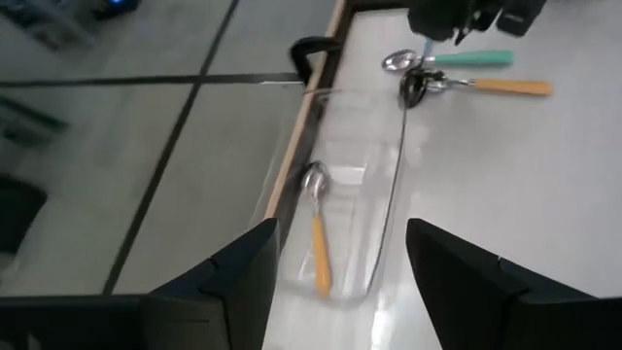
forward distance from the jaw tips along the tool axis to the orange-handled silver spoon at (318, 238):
0.294m.
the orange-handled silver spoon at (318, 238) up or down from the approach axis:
Down.
